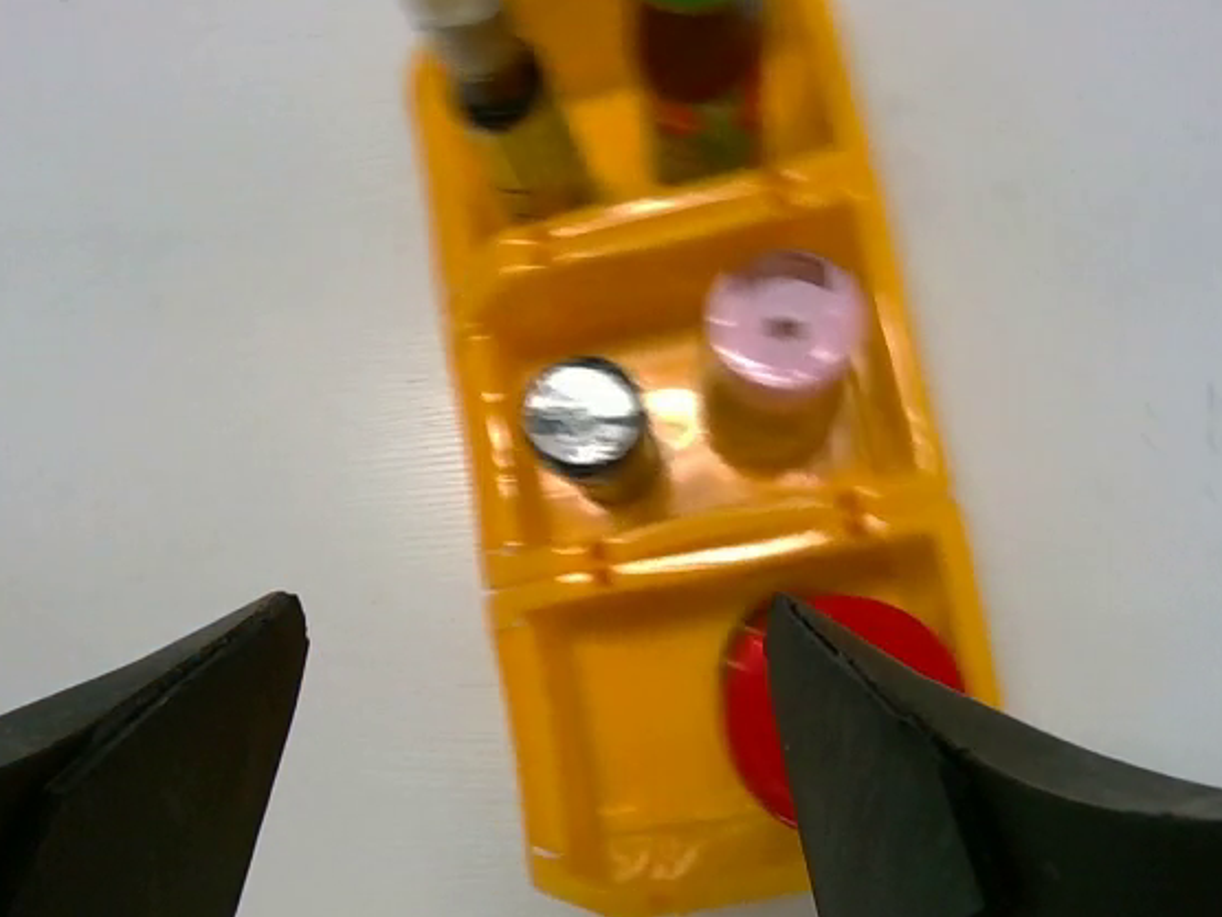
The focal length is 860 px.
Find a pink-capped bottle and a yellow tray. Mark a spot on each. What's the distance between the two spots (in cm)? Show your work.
Pink-capped bottle: pixel (785, 317), depth ≈ 26.8 cm
Yellow tray: pixel (669, 845), depth ≈ 33.7 cm
Difference in the image plane ≈ 19.3 cm
Depth difference = 33.7 − 26.8 = 6.9 cm
Straight-line distance = √(difference in the image plane² + depth difference²) = √(19.3² + 6.9²) = 20.5 cm
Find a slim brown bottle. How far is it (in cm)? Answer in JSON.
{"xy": [697, 31], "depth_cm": 27.4}
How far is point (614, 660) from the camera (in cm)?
37.5
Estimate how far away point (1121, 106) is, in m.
0.360
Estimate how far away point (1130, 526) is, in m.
0.344
